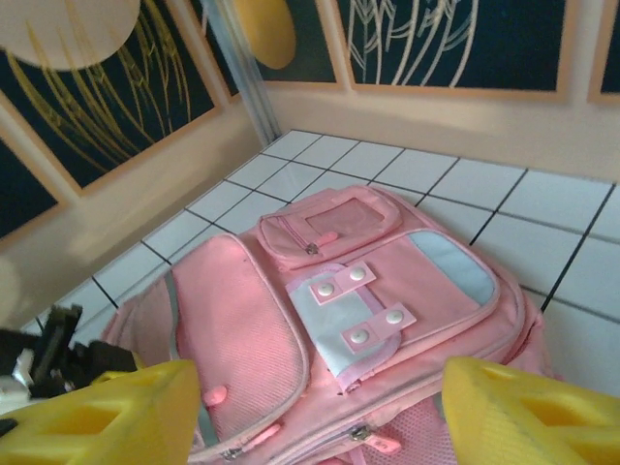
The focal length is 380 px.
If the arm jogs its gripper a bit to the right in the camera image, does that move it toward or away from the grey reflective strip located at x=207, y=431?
away from
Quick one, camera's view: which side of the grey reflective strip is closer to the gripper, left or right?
right
